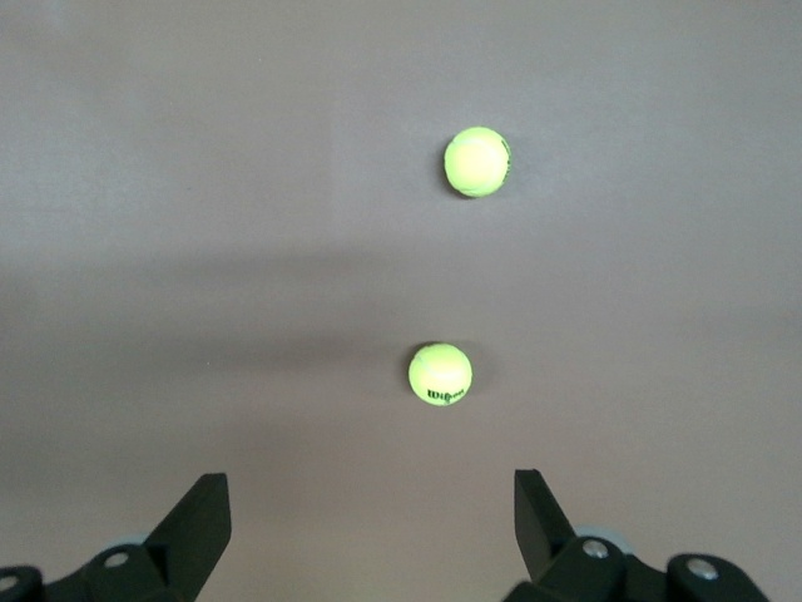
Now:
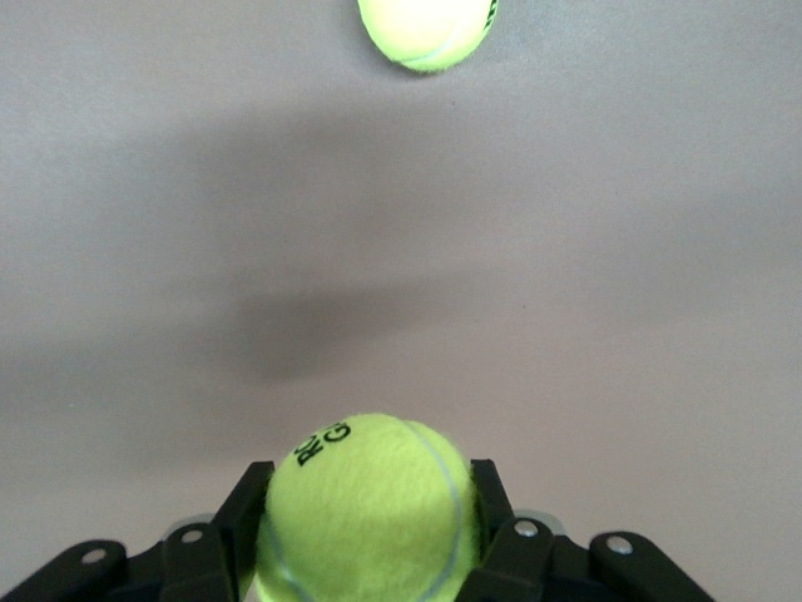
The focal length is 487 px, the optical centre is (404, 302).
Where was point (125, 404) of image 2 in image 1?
[249, 367]
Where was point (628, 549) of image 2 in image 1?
on the gripper
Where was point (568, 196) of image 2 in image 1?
[537, 270]
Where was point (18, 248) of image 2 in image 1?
[221, 257]
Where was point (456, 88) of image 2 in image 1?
[485, 208]
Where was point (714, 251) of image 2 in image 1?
[615, 312]
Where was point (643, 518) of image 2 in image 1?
[575, 496]
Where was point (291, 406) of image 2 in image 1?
[357, 382]
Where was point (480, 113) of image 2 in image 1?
[496, 221]
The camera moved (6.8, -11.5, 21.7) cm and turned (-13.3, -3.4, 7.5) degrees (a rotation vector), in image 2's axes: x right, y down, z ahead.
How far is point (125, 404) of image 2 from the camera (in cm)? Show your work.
Same point in image 1: (249, 367)
Lens distortion: small
With the camera's turn undone = (249, 367) rotated by (13.3, 3.4, -7.5) degrees = (284, 271)
Disparity in x = 284 − 125 = 159 px
Pixels from centre = 284 − 404 = -120 px
Depth = (focal length × move right − pixels from centre × move ahead) ÷ disparity = (487 × 6.8 − (-120) × 21.7) ÷ 159 = (3311.6 − (-2604)) ÷ 159 = 5915.6 ÷ 159 = 37.2 cm
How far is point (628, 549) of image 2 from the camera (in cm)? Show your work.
Same point in image 1: it moves with the camera, so can't triangulate
Depth by eye ≈ 10.1 cm
